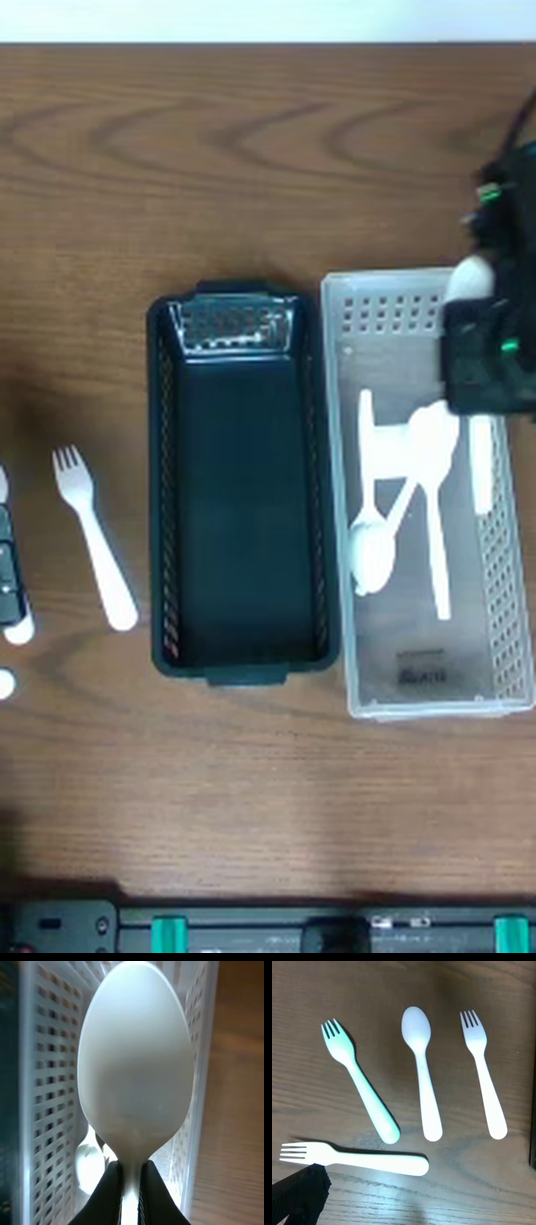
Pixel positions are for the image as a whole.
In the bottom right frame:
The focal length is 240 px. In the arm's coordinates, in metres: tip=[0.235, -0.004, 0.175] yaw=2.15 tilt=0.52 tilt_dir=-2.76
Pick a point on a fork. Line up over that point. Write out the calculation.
Fork: pixel (370, 1100)
Spot straight below the gripper: (418, 1129)
Gap right in the picture ≈ -0.055 m
Gap up in the picture ≈ 0.034 m
Picture right, in the arm's axes = (cos(yaw), sin(yaw)) = (cos(2.15), sin(2.15)) = (-0.547, 0.837)
Picture up, in the arm's axes = (-sin(yaw), cos(yaw)) = (-0.837, -0.547)
Move = gap right · picture right + gap up · picture up = -0.055 · (-0.547, 0.837) + 0.034 · (-0.837, -0.547) = (0.002, -0.065) m
New position = tip + move = (0.235, -0.004) + (0.002, -0.065) = (0.237, -0.069) m
Length of the move = √(0.002² + (-0.065)²) = 0.065 m
Lined up before moving (within 0.02 m)? 0.065 ≥ 0.02, so no
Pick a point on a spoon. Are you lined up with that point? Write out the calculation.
Spoon: pixel (422, 1071)
Spot straight below the gripper: (418, 1129)
Gap right in the picture ≈ 0.004 m
Gap up in the picture ≈ 0.069 m
Picture right, in the arm's axes = (cos(yaw), sin(yaw)) = (cos(2.15), sin(2.15)) = (-0.547, 0.837)
Picture up, in the arm's axes = (-sin(yaw), cos(yaw)) = (-0.837, -0.547)
Move = gap right · picture right + gap up · picture up = 0.004 · (-0.547, 0.837) + 0.069 · (-0.837, -0.547) = (-0.060, -0.034) m
New position = tip + move = (0.235, -0.004) + (-0.060, -0.034) = (0.175, -0.038) m
Length of the move = √((-0.060)² + (-0.034)²) = 0.069 m
Lined up (within 0.02 m)? 0.069 ≥ 0.02, so no
